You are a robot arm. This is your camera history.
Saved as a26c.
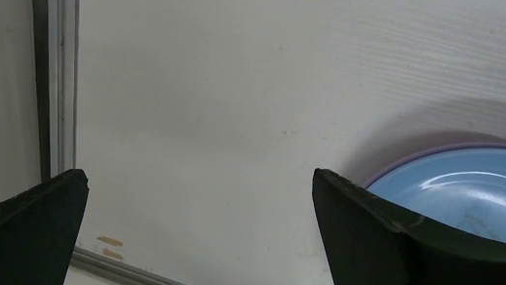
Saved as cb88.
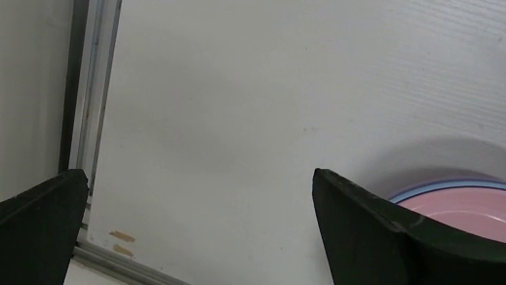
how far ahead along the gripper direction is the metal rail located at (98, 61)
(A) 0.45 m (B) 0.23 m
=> B
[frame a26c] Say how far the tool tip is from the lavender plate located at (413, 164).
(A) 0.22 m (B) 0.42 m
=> A
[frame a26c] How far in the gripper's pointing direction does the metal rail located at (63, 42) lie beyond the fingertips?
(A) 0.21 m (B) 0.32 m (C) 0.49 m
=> A
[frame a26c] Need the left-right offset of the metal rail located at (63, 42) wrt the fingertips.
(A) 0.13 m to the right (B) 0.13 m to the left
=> B
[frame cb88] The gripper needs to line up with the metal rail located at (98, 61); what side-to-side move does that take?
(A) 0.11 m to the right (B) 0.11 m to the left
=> B
